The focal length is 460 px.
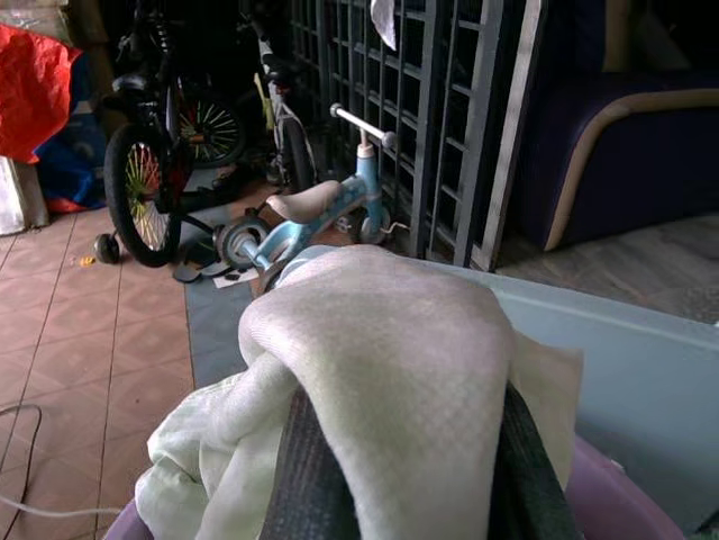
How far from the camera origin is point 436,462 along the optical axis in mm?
63

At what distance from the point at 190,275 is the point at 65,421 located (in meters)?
0.50

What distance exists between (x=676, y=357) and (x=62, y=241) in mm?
1777

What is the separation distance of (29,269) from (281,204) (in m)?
0.89

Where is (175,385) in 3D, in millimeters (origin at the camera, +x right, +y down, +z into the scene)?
(-434, 282, 1068)

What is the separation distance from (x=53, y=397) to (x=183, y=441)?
3.311 feet

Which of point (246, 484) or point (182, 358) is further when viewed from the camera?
point (182, 358)

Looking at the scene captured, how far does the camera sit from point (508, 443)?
0.211 feet

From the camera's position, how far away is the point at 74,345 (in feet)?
3.86

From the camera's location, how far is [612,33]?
47.62 inches

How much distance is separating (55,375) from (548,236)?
1375 millimetres

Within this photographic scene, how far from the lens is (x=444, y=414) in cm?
6.2

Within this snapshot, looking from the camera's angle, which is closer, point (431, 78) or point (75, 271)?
point (431, 78)

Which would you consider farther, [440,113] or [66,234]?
[66,234]

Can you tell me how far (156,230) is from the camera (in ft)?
4.66

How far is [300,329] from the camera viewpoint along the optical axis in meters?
0.07

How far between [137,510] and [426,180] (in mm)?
1126

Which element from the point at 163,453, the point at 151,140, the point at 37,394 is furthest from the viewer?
the point at 151,140

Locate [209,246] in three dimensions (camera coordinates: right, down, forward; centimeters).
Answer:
(-48.4, -6.0, 146.1)

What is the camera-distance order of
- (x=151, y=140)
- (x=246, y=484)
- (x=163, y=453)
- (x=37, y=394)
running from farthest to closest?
(x=151, y=140), (x=37, y=394), (x=163, y=453), (x=246, y=484)

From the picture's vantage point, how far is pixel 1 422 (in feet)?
3.31

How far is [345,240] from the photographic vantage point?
1496 mm

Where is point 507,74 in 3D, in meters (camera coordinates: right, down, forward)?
(0.349, -0.452, 1.076)
